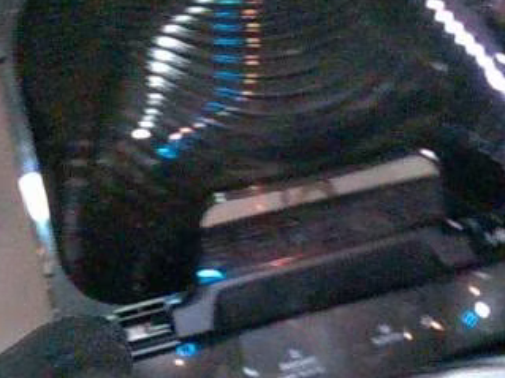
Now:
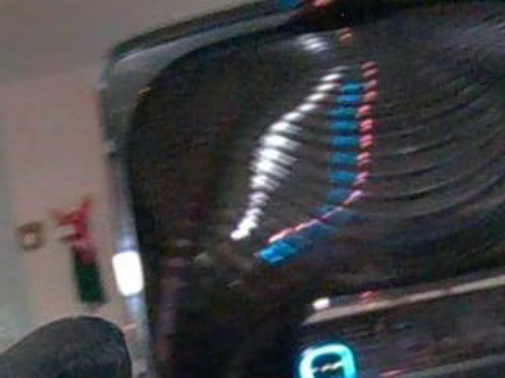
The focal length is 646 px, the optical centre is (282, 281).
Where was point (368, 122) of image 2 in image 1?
[254, 25]
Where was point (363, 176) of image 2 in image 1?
[251, 76]
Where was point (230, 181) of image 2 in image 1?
[126, 81]
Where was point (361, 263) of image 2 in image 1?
[252, 158]
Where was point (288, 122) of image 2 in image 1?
[179, 24]
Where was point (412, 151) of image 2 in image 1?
[295, 52]
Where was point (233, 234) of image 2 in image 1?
[133, 134]
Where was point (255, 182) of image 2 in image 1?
[151, 82]
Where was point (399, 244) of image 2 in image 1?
[287, 141]
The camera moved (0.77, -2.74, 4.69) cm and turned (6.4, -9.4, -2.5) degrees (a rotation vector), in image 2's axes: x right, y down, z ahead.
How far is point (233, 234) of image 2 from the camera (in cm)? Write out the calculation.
Same point in image 1: (133, 134)
Lens distortion: small
With the camera's turn undone = (133, 134) rotated by (-6.4, 9.4, 2.5) degrees = (248, 207)
Shift in y = 207 - 234 = -27 px
Pixels from centre = 207 - 281 = -74 px
Depth = (focal length · move down - pixels from centre · move ahead) / shift = (646 · (-2.74) - (-74) · 4.69) / (-27) = (-1770.04 - (-347.06)) / (-27) = -1422.98 / (-27) = 52.7 cm
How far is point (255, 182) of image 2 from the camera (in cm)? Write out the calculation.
Same point in image 1: (151, 82)
Lens distortion: small
With the camera's turn undone = (151, 82) rotated by (-6.4, 9.4, 2.5) degrees = (268, 159)
Shift in y = 159 - 182 = -23 px
Pixels from centre = 159 - 281 = -122 px
Depth = (focal length · move down - pixels from centre · move ahead) / shift = (646 · (-2.74) - (-122) · 4.69) / (-23) = (-1770.04 - (-572.18)) / (-23) = -1197.86 / (-23) = 52.1 cm
